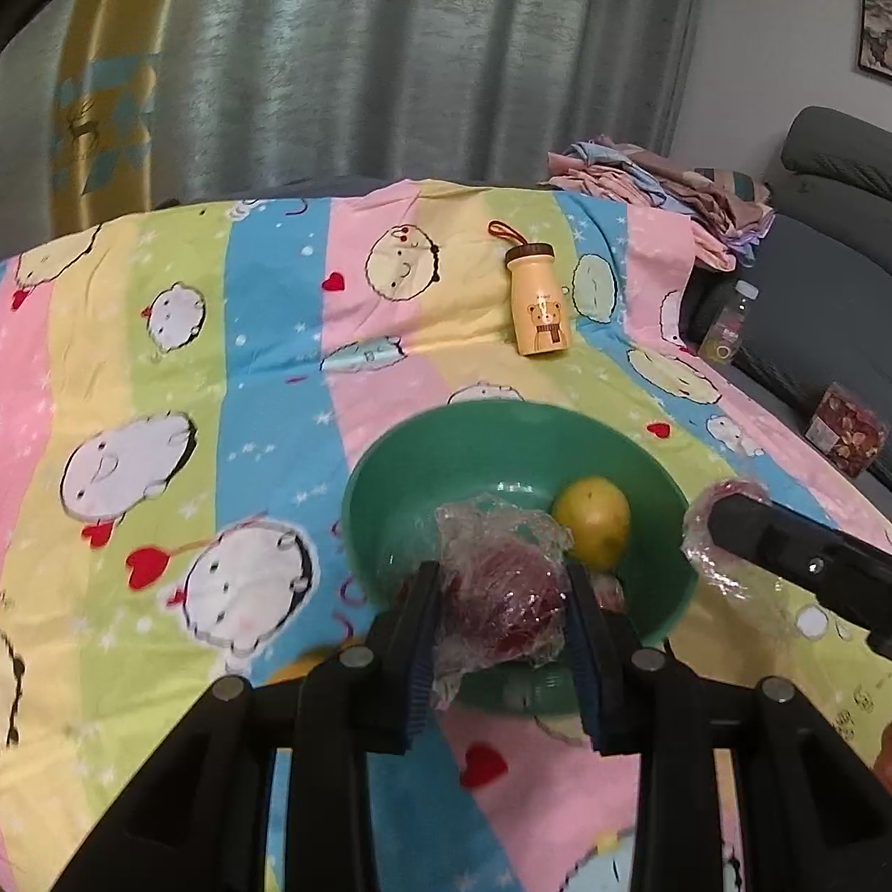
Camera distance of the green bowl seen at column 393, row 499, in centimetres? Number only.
27.8
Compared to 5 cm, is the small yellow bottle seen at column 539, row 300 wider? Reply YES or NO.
YES
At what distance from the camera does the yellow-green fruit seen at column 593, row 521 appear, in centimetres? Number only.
28.2
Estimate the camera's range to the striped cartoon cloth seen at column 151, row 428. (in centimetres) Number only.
33.6
